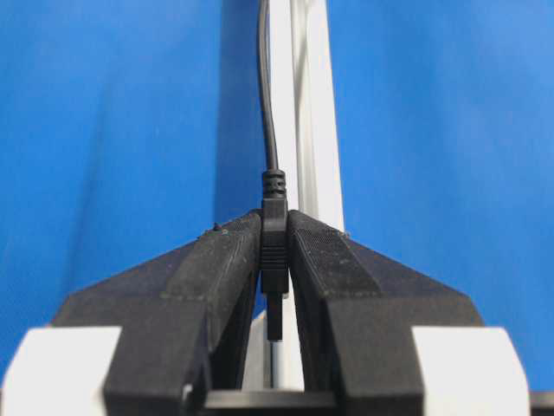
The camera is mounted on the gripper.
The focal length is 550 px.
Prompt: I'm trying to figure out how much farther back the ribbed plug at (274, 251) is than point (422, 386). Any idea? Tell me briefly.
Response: Something like 9.0cm.

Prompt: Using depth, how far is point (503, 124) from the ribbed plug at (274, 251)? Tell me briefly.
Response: Estimated: 20.6cm.

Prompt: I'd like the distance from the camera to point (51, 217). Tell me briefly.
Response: Roughly 24.0cm.

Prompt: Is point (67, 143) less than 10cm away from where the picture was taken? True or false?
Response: false

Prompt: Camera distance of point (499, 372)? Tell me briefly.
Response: Maybe 6.2cm.

